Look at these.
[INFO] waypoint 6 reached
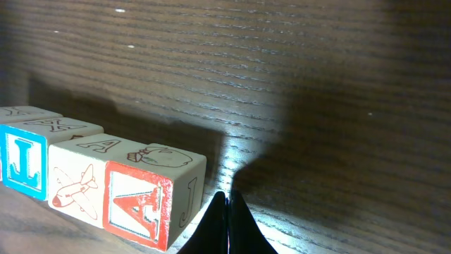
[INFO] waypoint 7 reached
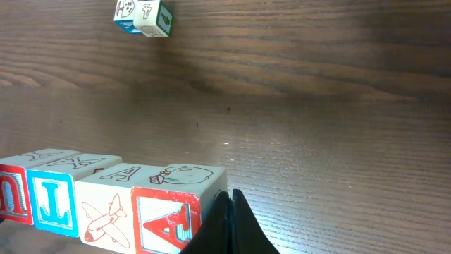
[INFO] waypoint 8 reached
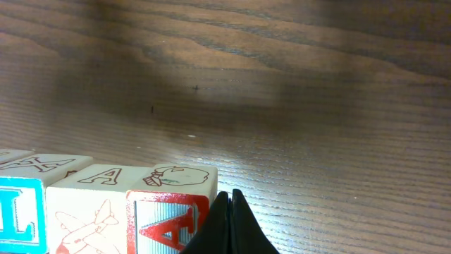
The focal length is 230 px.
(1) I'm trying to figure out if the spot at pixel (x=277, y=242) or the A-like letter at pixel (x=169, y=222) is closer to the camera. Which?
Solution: A-like letter at pixel (x=169, y=222)
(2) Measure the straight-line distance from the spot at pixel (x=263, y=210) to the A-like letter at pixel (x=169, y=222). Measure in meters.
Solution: 0.093
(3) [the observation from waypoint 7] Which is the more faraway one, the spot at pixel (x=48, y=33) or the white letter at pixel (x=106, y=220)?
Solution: spot at pixel (x=48, y=33)
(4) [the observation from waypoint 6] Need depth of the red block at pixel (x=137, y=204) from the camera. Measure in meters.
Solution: 0.082
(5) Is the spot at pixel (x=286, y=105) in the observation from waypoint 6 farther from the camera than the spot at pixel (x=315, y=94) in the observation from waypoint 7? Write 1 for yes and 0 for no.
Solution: 0
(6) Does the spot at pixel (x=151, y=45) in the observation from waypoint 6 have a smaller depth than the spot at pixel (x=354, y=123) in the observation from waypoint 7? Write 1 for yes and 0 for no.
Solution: 1
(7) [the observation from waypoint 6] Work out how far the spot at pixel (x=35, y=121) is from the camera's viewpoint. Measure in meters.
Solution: 0.110
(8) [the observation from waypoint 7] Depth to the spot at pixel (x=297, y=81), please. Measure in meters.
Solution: 0.218
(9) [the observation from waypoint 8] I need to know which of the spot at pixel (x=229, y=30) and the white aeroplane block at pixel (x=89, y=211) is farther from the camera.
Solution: spot at pixel (x=229, y=30)
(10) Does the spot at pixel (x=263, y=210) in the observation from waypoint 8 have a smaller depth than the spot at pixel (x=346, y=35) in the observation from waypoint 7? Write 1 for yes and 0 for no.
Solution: 1
